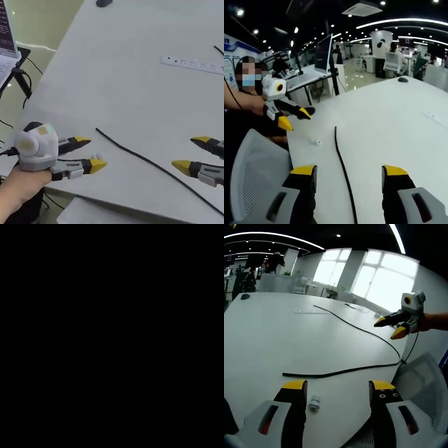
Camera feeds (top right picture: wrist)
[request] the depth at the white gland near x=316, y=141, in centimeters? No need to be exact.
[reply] 35 cm
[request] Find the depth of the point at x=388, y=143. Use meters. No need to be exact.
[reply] 0.28 m
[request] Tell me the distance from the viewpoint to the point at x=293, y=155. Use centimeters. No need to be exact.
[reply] 31 cm
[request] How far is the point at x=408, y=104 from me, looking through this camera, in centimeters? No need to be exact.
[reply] 44 cm
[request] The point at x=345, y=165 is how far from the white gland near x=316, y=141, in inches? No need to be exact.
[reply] 6 in
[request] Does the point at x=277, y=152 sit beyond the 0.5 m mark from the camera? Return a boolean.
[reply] False
